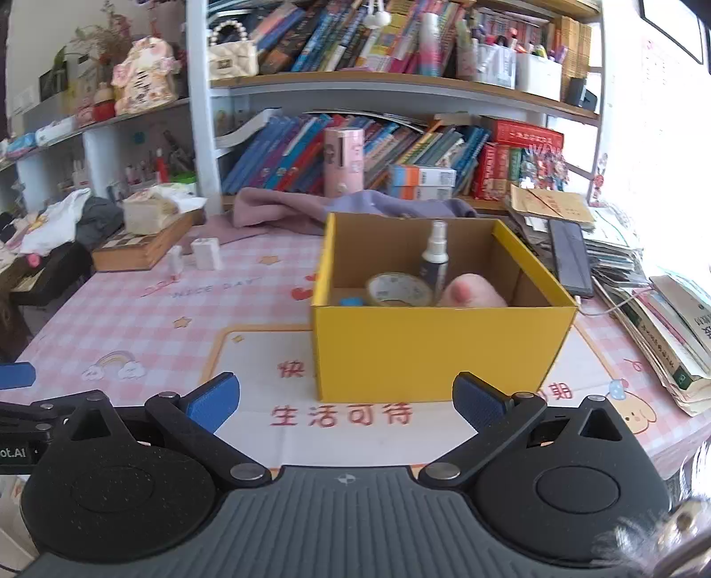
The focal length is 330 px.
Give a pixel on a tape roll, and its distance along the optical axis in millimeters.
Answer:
(400, 291), 451 millimeters

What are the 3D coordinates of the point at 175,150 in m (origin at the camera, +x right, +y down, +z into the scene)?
(-0.485, -0.420, 0.810)

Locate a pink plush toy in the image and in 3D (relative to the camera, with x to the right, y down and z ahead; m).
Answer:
[471,291], at (0.142, -0.005, 0.350)

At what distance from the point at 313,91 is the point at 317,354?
785 millimetres

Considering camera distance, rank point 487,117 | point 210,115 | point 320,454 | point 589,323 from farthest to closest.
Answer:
point 487,117 → point 210,115 → point 589,323 → point 320,454

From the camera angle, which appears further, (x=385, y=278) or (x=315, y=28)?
(x=315, y=28)

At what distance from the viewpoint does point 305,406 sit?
0.315 m

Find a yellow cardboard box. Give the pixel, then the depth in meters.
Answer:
[436,347], 0.273 meters

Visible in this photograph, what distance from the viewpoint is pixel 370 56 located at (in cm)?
59.7

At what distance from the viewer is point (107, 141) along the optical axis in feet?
2.430

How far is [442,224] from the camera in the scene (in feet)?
1.298

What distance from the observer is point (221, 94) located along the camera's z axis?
63.4cm

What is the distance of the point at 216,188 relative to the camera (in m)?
0.688

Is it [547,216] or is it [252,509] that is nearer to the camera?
[252,509]

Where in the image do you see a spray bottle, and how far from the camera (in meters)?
(434, 258), 0.412 meters

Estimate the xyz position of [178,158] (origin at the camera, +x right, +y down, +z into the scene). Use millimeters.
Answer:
(-471, -396, 812)

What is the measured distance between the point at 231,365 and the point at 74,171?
956 mm

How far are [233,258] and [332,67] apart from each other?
0.474 meters

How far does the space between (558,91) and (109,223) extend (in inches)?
44.05

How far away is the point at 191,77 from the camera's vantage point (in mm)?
537

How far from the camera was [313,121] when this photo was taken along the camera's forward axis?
2.247 ft
